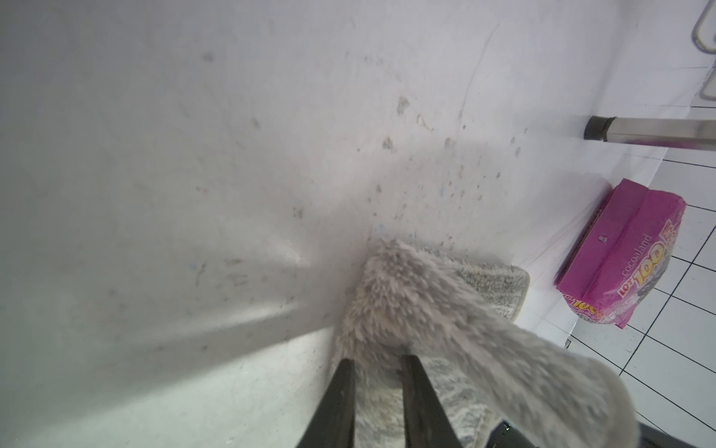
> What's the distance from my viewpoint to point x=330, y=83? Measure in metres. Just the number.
0.068
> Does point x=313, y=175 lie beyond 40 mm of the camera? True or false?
True.
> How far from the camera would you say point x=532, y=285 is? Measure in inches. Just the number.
9.8
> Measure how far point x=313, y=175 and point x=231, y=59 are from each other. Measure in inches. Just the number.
1.3
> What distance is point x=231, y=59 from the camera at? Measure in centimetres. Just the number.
5.4
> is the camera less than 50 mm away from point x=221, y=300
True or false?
False.
